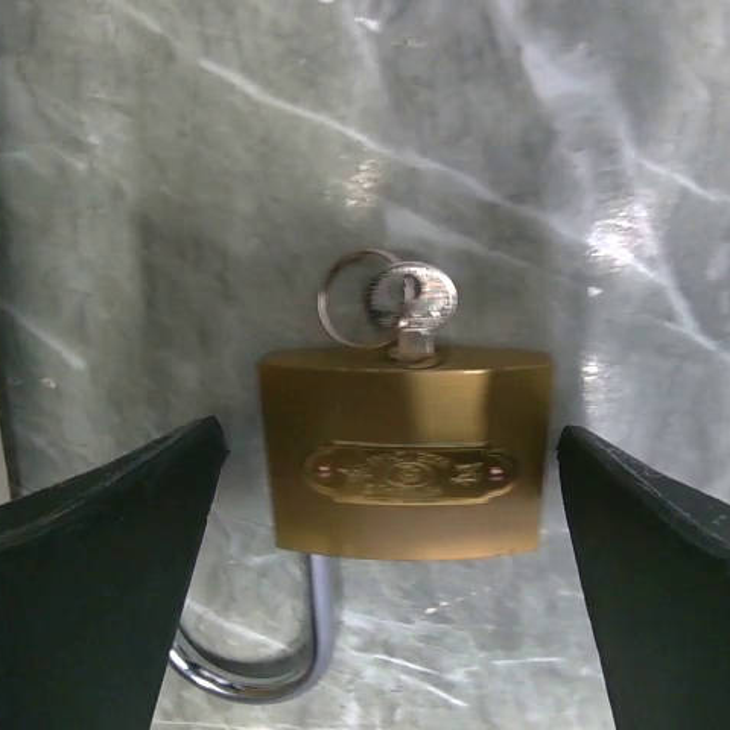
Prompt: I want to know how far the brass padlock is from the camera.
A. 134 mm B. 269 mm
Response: A.

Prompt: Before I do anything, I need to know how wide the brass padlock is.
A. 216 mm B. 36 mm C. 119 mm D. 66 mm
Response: D.

